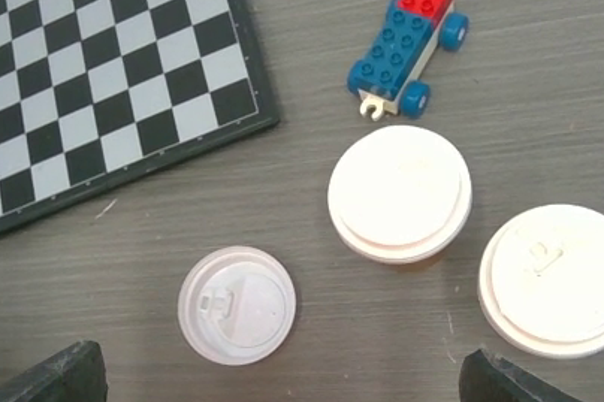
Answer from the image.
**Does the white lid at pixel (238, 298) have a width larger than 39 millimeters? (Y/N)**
Y

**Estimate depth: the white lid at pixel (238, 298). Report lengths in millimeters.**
512

